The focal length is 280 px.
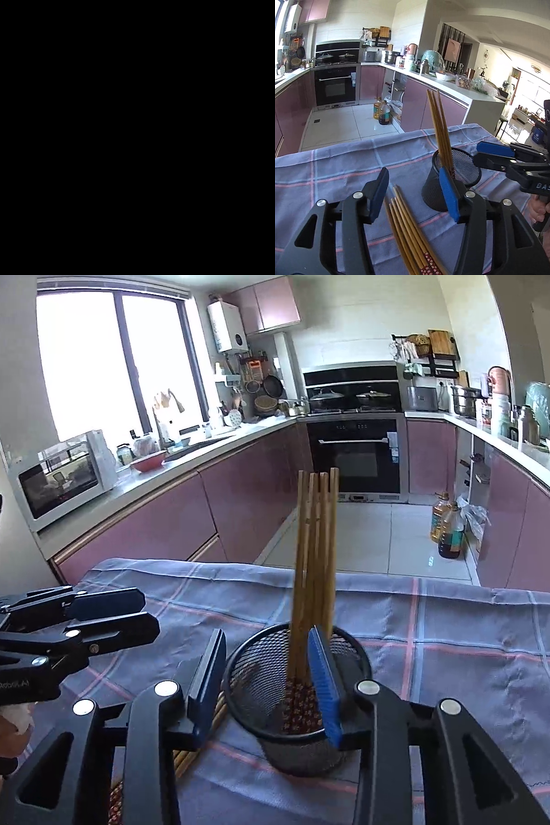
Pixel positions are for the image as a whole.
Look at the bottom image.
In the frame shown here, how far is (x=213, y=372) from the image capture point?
1.990 metres

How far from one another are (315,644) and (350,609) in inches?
8.79

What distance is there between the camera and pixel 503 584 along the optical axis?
31.02 inches

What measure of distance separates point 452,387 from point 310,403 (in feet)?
4.219

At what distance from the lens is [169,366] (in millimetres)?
1741

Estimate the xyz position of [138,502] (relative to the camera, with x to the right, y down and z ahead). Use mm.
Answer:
(-461, -167, 870)

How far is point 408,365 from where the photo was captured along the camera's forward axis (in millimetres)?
1929

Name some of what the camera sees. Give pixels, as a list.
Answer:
- loose chopsticks (191, 754)
- black mesh cup (259, 672)

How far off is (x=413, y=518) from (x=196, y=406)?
1989 millimetres

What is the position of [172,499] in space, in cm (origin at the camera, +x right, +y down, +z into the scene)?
(-38.8, -19.7, 101.4)

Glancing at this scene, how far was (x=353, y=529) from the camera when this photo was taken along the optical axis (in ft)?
6.504

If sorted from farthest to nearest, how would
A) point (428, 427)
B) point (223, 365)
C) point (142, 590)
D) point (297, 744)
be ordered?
point (223, 365), point (428, 427), point (142, 590), point (297, 744)

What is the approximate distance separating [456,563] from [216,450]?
148.6 centimetres

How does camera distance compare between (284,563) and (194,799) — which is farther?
(284,563)

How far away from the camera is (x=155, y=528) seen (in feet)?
3.067

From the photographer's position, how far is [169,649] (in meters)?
0.307

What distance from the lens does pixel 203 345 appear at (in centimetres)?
185.1

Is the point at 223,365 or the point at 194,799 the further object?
the point at 223,365
